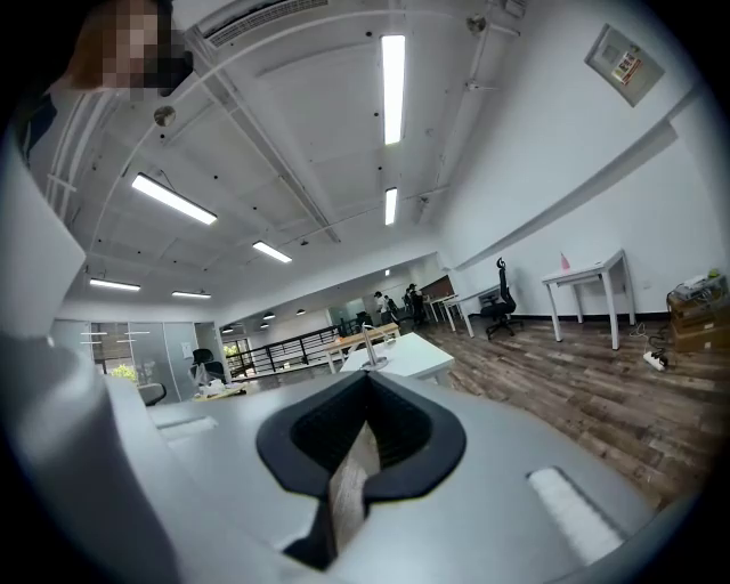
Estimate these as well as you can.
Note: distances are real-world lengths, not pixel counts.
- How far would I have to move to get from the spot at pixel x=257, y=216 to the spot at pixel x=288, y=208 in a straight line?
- 0.7 m
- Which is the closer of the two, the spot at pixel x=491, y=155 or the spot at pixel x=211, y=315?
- the spot at pixel x=491, y=155
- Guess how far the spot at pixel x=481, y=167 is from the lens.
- 2.1 m
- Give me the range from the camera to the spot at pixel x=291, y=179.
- 2.3 m
